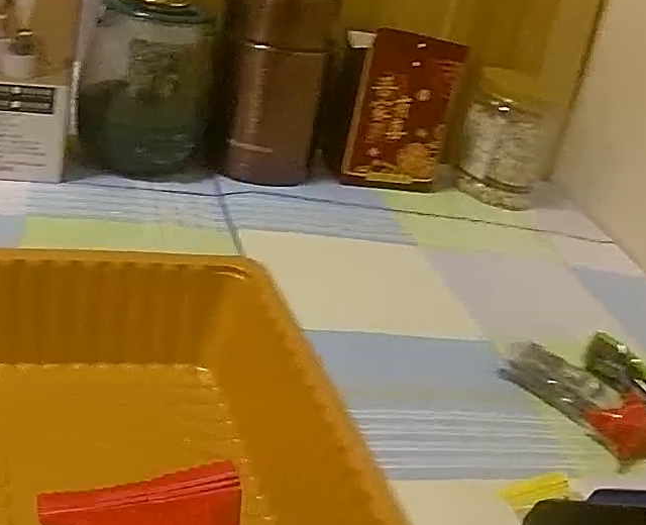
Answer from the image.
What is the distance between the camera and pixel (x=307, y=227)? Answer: 26.6in.
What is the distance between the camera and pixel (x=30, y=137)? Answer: 24.2in.
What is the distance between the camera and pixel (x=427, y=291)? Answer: 24.6in.
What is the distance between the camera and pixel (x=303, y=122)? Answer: 28.7in.
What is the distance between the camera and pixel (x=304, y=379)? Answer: 14.9in.
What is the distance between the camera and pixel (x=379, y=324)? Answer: 22.0in.
